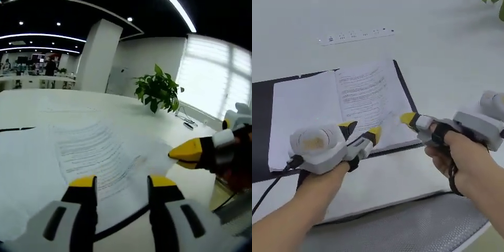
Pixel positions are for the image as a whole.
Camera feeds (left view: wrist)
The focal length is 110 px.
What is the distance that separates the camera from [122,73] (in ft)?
10.403

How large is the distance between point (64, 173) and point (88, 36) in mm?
3526

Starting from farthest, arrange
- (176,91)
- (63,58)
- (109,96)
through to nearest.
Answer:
1. (63,58)
2. (109,96)
3. (176,91)

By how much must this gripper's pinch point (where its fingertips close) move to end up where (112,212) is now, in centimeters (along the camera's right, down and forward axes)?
(-1.8, 6.3, 0.4)

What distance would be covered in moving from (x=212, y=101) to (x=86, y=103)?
2.251m

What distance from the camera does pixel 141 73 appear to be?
288.0 centimetres

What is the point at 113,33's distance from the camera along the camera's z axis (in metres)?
2.195

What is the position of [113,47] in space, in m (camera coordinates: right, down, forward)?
(-0.320, -2.146, 2.457)

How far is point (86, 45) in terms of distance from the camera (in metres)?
2.294

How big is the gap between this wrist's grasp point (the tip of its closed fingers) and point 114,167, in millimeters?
100

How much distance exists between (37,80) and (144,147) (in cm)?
229.3

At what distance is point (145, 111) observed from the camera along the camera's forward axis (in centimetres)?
82.8

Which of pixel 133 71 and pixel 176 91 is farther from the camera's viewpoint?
pixel 133 71

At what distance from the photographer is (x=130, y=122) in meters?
0.506

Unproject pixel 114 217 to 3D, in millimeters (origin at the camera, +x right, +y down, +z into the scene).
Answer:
(-15, 125, 113)

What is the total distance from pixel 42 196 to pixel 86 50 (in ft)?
10.323

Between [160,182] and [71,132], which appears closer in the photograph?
[160,182]

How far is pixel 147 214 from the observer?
0.136 metres

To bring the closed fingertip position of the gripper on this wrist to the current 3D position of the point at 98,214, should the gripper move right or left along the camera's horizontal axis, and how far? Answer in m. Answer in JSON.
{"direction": "left", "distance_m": 0.036}

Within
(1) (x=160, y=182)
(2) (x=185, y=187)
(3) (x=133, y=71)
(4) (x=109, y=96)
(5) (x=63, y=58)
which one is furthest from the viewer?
(5) (x=63, y=58)

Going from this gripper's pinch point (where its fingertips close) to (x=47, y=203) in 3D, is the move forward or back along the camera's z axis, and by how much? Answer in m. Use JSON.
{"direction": "back", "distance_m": 0.021}

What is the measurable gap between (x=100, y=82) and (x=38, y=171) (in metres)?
3.007

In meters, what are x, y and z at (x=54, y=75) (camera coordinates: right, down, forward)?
(-2.876, -2.055, 3.433)

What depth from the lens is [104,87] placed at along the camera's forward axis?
2959 mm

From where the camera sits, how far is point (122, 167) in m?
0.217

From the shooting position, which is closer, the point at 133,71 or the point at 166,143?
the point at 166,143

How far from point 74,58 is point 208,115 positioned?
7353 millimetres
